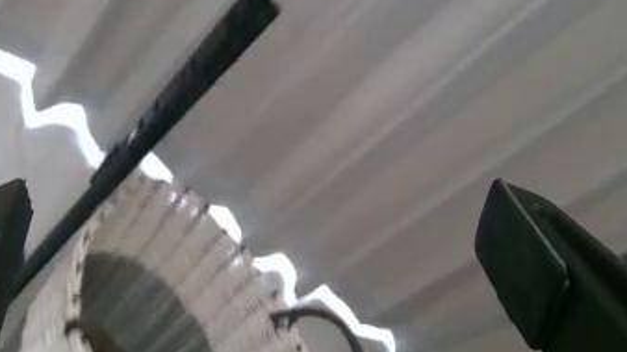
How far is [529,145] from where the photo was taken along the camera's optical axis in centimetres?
142.4

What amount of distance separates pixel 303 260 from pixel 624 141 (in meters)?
0.78

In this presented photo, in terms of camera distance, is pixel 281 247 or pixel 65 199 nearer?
pixel 65 199

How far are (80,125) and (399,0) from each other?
29.29 inches

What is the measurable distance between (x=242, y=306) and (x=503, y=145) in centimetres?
82.1

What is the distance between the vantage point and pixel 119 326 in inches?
36.03

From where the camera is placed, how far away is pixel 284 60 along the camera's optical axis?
1.30m

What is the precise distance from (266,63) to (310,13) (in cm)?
14.0

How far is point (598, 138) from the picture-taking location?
1412 mm

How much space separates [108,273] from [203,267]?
144 mm

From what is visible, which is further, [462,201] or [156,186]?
[462,201]

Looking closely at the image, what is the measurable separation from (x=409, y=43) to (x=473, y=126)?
250 millimetres

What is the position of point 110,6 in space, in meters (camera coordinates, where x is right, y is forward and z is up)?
(-0.414, 1.197, 0.347)

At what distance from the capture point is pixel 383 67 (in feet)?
4.30

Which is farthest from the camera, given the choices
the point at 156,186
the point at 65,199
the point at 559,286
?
the point at 65,199

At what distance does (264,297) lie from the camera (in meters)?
0.81

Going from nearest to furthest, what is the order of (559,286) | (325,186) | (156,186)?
(559,286) < (156,186) < (325,186)

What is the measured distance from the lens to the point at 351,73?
4.313 feet

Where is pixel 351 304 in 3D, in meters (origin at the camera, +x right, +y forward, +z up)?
(0.102, 1.739, -0.367)

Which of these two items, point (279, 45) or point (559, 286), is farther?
point (279, 45)

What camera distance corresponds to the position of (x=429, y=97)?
1350mm

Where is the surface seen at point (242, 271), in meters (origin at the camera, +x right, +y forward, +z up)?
(-0.101, 0.826, -0.132)

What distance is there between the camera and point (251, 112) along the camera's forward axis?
4.503ft
